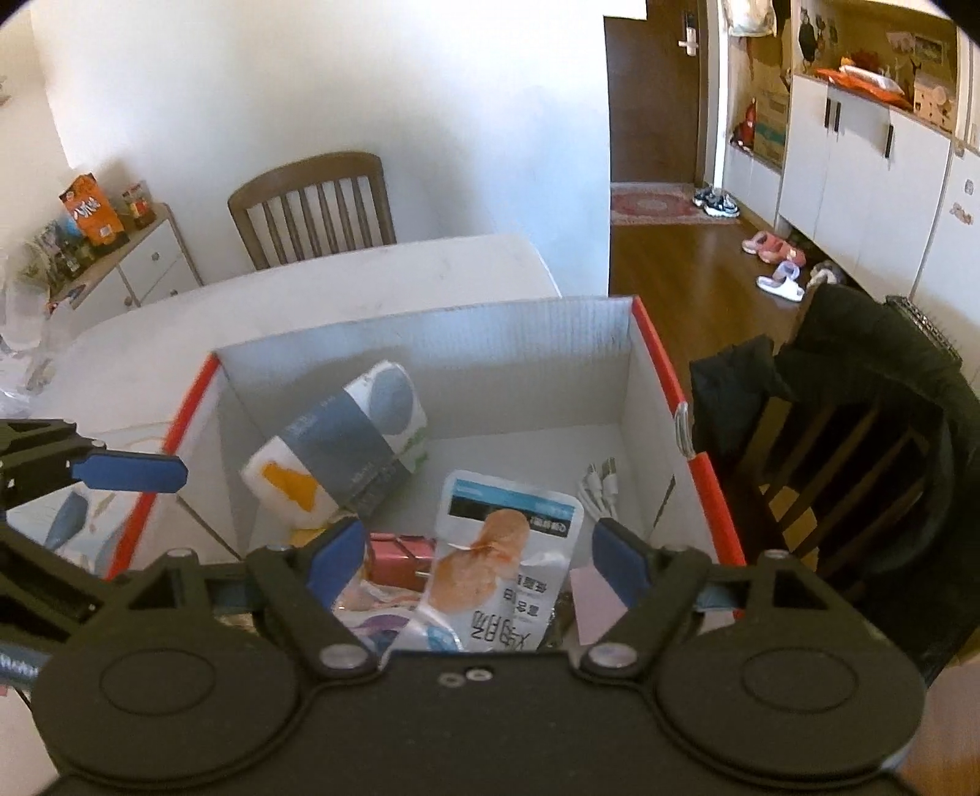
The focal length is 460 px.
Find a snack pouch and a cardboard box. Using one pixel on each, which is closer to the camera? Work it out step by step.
Snack pouch: pixel (505, 537), depth: about 20.1 cm
Cardboard box: pixel (528, 390), depth: about 29.8 cm
Depths: 20.1 < 29.8
Closer: snack pouch
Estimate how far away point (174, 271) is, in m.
1.088
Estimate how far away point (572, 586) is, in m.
0.228
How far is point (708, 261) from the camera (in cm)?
188.4
